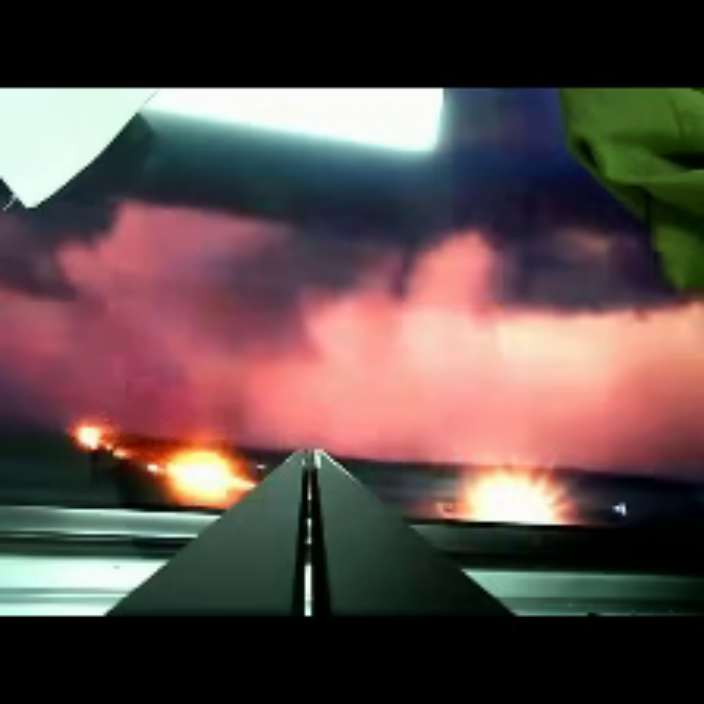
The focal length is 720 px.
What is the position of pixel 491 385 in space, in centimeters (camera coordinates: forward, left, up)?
(39.8, -10.3, 0.3)

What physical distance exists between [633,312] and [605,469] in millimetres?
92

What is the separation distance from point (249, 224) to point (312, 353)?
0.073 m

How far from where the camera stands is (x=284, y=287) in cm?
37.2

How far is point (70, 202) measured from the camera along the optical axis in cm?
34.9

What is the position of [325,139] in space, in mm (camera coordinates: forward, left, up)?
(375, -11, 131)

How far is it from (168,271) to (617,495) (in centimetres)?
28.1

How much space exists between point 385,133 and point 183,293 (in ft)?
0.449

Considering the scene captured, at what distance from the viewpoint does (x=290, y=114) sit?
14.62 inches

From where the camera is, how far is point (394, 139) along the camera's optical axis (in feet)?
1.257

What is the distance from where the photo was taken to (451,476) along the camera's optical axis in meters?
0.394

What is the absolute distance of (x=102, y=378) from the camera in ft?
1.162

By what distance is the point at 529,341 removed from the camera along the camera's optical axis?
402mm

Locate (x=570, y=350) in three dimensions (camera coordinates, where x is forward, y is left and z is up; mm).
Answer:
(407, -150, 23)

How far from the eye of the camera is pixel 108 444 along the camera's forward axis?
1.166ft

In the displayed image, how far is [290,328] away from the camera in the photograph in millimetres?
374

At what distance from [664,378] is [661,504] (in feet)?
0.241

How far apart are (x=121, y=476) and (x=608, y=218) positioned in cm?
30.3
